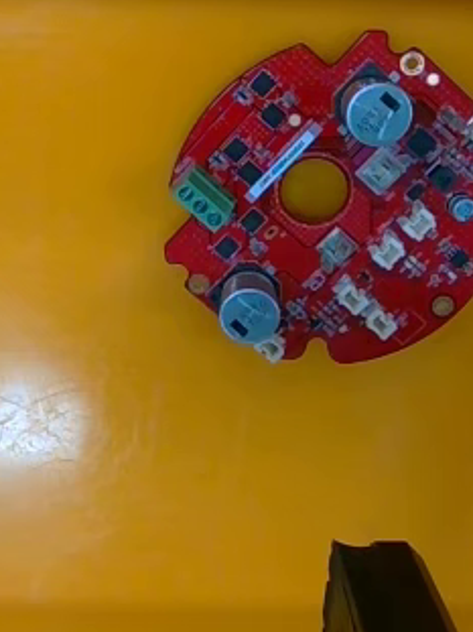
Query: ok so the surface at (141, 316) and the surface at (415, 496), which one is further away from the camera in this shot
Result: the surface at (415, 496)
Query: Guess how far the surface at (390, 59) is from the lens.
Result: 20.6 centimetres
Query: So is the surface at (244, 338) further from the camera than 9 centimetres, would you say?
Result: yes
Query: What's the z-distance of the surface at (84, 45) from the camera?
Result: 19.9 centimetres
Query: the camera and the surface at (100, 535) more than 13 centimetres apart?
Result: yes
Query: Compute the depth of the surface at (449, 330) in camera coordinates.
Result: 25.7 centimetres
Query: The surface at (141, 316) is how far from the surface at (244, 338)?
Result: 3.9 centimetres
